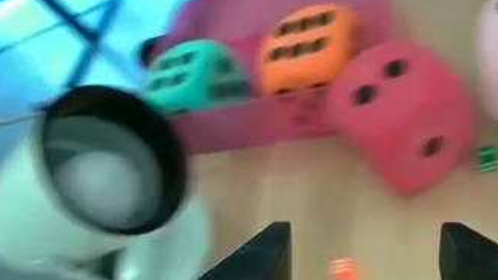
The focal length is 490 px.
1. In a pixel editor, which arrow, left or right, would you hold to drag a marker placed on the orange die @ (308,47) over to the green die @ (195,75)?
Left.
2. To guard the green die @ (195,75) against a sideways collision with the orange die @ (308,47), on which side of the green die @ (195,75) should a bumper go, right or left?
Right.
